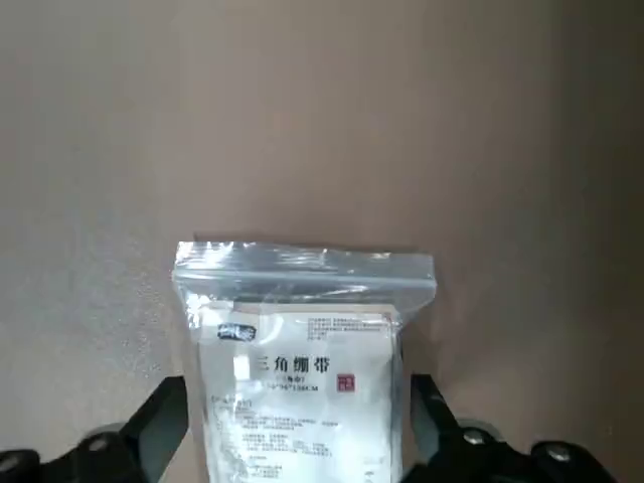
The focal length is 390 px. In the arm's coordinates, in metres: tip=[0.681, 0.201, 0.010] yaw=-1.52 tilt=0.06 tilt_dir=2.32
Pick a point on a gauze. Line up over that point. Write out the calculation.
Gauze: pixel (303, 373)
Spot straight below the gripper: (301, 379)
Gap right in the picture ~ 0.003 m
Gap up in the picture ~ 0.012 m
Picture right, in the arm's axes = (cos(yaw), sin(yaw)) = (cos(-1.52), sin(-1.52)) = (0.051, -0.999)
Picture up, in the arm's axes = (-sin(yaw), cos(yaw)) = (0.999, 0.051)
Move = gap right * picture right + gap up * picture up = 0.003 * (0.051, -0.999) + 0.012 * (0.999, 0.051) = (0.012, -0.002) m
New position = tip + move = (0.681, 0.201) + (0.012, -0.002) = (0.693, 0.199) m
Distance to move = sqrt(0.012**2 + (-0.002)**2) = 0.012 m
Lined up already (within 0.02 m)? 0.012 < 0.02, so yes
